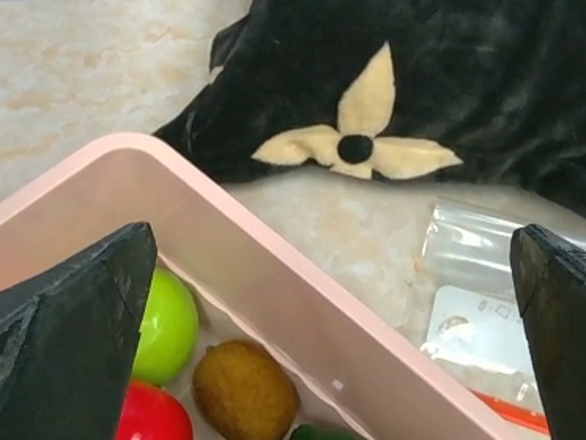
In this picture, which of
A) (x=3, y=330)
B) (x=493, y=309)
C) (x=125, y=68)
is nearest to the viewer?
(x=3, y=330)

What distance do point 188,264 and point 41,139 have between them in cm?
19.3

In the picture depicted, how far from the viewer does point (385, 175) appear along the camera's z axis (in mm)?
502

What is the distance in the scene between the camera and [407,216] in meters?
0.52

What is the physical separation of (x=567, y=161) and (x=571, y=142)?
0.02 metres

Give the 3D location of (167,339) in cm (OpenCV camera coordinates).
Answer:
(-7.5, 7.2, 38.7)

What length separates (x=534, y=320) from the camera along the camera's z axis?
0.435 feet

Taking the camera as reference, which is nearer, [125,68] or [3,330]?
[3,330]

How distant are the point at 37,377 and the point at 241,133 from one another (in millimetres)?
371

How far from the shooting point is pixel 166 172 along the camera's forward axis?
34.4cm

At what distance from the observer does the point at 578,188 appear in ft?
1.59

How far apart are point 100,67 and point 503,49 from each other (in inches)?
13.92

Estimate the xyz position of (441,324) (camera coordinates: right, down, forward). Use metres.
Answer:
(0.114, 0.079, 0.475)

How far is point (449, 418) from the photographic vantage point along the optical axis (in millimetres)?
305

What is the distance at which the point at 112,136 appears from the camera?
1.133 ft

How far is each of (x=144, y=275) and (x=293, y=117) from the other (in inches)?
12.78

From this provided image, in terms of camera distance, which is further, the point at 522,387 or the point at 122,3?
the point at 122,3

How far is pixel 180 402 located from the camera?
40.7 centimetres

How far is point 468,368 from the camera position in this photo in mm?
460

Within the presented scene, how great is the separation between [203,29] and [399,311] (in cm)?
33.3

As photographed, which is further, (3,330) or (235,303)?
(235,303)

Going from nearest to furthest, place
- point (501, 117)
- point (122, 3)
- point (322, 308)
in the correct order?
point (322, 308) → point (501, 117) → point (122, 3)

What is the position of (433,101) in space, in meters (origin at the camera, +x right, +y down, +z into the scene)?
(0.105, -0.088, 0.447)
